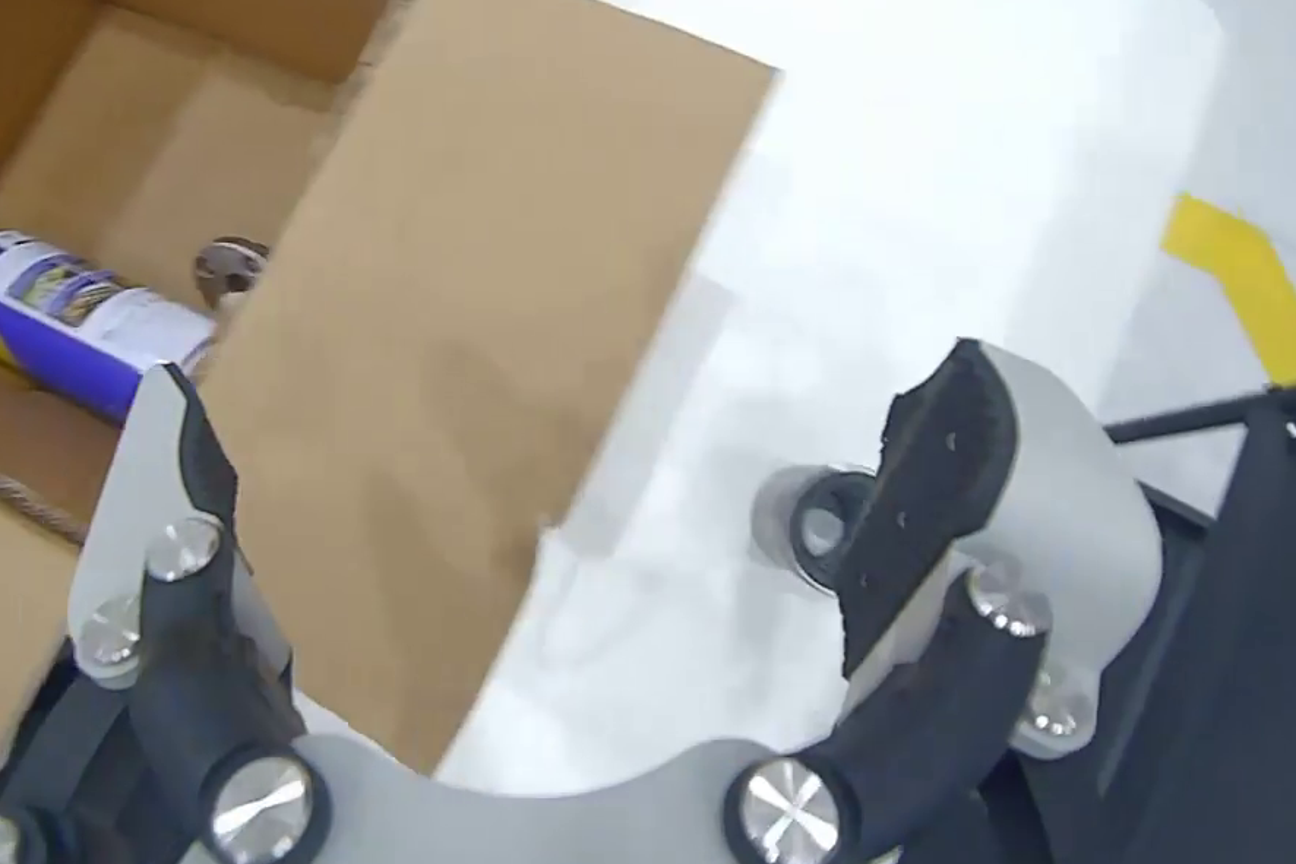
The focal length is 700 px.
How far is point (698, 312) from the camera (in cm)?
36.2
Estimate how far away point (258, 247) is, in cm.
34.9
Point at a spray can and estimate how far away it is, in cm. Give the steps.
Pixel: (38, 309)
Edge pixels: (29, 376), (83, 259)
Span in pixels = √((83 - 29)² + (376 - 259)²) = 129 px
Actual span ≈ 6.0 cm
Distance from the camera = focal length · actual span / span in pixels = 700 · 6.0 / 129 = 32.6 cm
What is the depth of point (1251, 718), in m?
0.449
